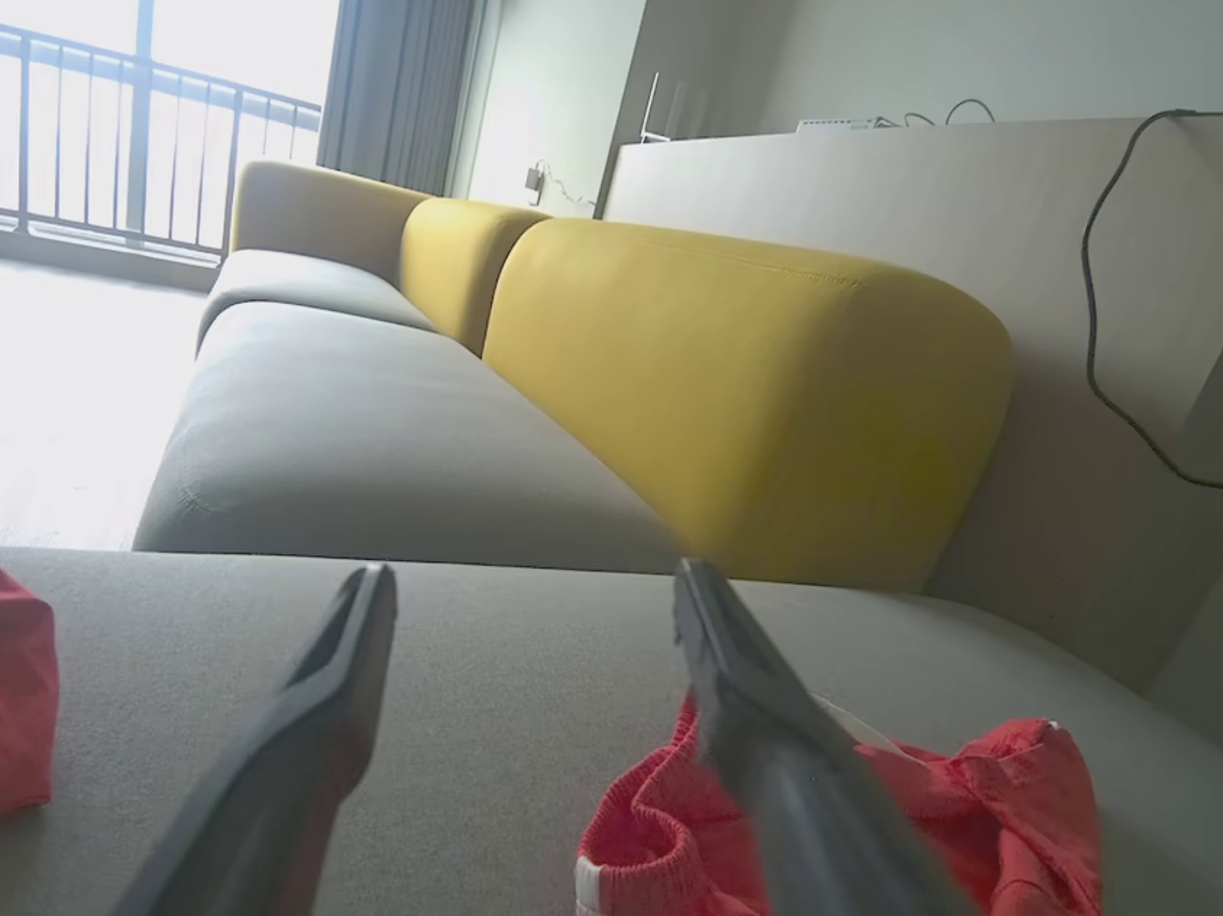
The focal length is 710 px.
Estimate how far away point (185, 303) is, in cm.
281.6
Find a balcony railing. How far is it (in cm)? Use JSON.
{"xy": [36, 128], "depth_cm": 289.0}
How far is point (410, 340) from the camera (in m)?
1.371
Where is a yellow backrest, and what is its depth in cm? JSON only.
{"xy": [776, 378], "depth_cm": 74.8}
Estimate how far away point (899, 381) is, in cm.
72.6
